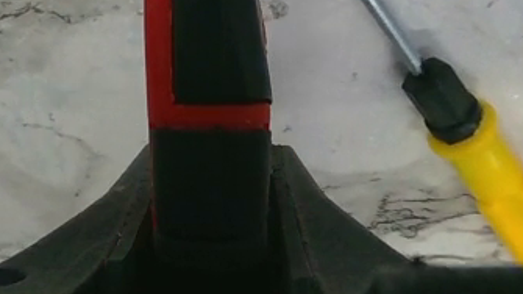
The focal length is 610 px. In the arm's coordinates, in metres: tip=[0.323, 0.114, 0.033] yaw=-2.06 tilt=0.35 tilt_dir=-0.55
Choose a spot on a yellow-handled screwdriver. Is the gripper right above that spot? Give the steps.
Yellow-handled screwdriver: pixel (462, 127)
Spot straight below the gripper: (227, 158)
Gap right in the image ≈ 0.059 m
Gap up in the image ≈ 0.004 m
Image right, in the arm's axes = (cos(yaw), sin(yaw)) = (cos(-2.06), sin(-2.06)) = (-0.470, -0.883)
Image up, in the arm's axes = (-sin(yaw), cos(yaw)) = (0.883, -0.470)
Move = gap right × image right + gap up × image up = 0.059 × (-0.470, -0.883) + 0.004 × (0.883, -0.470) = (-0.024, -0.054) m
Target = tip + move = (0.323, 0.114) + (-0.024, -0.054) = (0.299, 0.060) m
Length of the move = √((-0.024)² + (-0.054)²) = 0.059 m
Lined up (within 0.02 m)? 0.059 ≥ 0.02, so no
